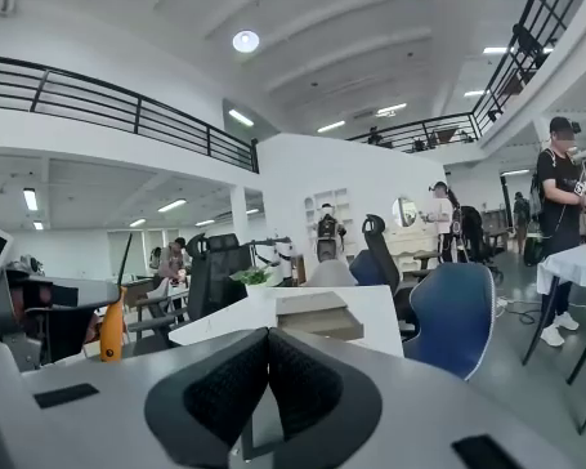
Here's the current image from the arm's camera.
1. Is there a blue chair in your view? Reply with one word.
Yes
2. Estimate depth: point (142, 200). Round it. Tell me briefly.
Around 3.9 m.
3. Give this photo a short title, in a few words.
Busy workspace beneath a railed mezzanine
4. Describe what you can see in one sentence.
Beyond a dark gripper there are white tables, office chairs and several people standing or working in a large white room with a railed upper level.
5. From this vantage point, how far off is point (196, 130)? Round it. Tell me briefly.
It's 3.2 m away.
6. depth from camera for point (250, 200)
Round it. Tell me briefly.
Roughly 5.4 m.
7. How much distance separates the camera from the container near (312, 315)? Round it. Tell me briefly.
About 0.6 m.
